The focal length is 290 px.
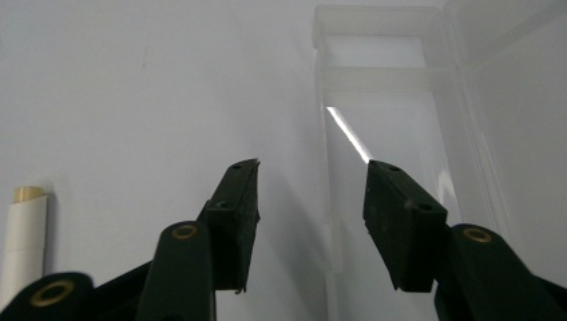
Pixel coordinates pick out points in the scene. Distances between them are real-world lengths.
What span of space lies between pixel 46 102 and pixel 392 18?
0.21 m

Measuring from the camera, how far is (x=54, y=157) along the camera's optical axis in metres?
0.15

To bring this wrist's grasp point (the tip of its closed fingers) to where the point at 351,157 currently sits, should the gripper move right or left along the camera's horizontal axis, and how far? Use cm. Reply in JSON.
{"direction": "right", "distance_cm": 2.6}

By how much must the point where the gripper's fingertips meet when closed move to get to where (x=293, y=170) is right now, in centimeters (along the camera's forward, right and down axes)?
(3.5, -0.4, -0.1)

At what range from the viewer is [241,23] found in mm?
181

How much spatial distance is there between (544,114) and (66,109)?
10.49 inches

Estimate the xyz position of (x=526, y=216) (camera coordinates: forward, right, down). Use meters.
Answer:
(0.143, 0.120, 0.028)

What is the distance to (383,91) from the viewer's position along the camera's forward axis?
0.544 feet

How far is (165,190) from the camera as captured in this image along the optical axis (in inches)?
5.58

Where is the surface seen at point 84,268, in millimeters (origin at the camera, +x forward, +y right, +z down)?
(128, -88, 48)

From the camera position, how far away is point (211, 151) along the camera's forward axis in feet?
0.49

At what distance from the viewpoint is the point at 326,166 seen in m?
0.15

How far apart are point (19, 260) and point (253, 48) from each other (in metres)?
0.15

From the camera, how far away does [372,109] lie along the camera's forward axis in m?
0.16

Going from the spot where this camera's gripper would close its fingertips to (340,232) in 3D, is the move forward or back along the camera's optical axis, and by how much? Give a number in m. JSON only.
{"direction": "forward", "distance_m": 0.025}

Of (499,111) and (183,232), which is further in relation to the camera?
(499,111)

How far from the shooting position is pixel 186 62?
0.555 ft

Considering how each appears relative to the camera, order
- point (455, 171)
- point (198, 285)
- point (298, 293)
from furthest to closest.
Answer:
point (455, 171) > point (298, 293) > point (198, 285)

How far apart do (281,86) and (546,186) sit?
14.8 centimetres

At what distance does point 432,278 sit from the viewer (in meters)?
0.07

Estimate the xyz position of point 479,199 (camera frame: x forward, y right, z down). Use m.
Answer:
(0.145, 0.098, 0.020)

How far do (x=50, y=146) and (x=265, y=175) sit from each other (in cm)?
11.2

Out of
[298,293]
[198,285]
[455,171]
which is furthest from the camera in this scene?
[455,171]

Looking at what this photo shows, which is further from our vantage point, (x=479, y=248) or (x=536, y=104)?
(x=536, y=104)

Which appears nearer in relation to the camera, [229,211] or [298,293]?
[229,211]

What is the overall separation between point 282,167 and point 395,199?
0.08 meters

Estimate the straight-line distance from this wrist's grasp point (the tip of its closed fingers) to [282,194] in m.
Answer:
0.03
